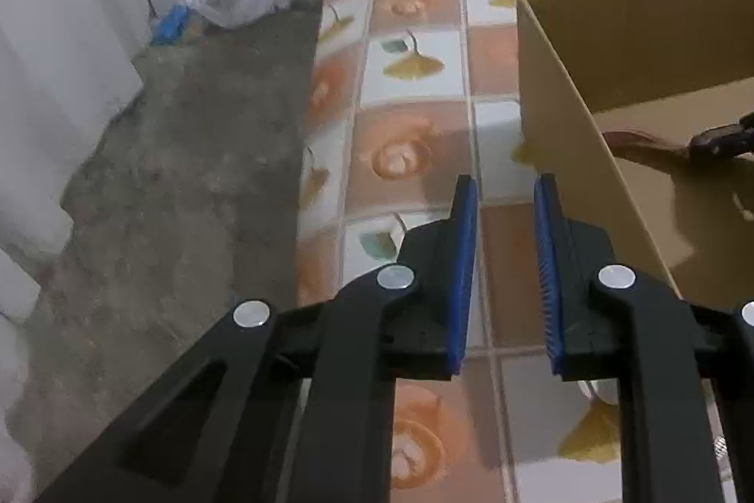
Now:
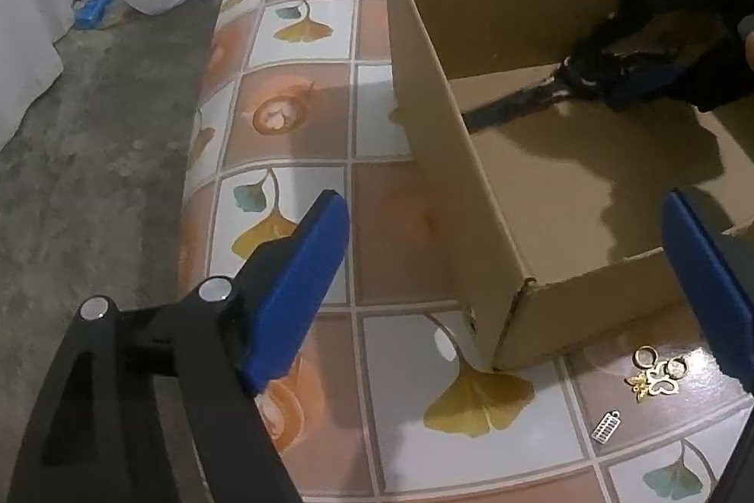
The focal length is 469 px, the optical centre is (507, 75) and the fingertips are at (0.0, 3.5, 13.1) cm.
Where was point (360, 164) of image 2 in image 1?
[488, 208]
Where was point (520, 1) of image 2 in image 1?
[640, 40]
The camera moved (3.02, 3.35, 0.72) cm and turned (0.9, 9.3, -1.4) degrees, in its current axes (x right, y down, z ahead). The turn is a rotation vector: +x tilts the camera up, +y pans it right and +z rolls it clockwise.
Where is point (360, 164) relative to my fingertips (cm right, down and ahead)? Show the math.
In image 1: (488, 208)
Lens distortion: small
Without the rotation = (488, 208) rotated by (-0.9, -9.3, 1.4) degrees = (407, 217)
Shift in y = 217 − 164 = 53 px
Pixels from centre = 217 − 75 = 142 px
Depth = (focal length × move down − pixels from centre × move ahead) / shift = (469 × 3.35 − 142 × 0.72) / 53 = (1571.15 − 102.24) / 53 = 1468.91 / 53 = 27.7 cm
Right of the camera ≈ -9.1 cm
Down from the camera ≈ 5.6 cm
Offset = (right, down, depth) − fingertips = (-9.1, 5.6, 27.7) − (0.0, 3.5, 13.1) = (-9.1, 2.1, 14.6) cm
Between the fingers? no
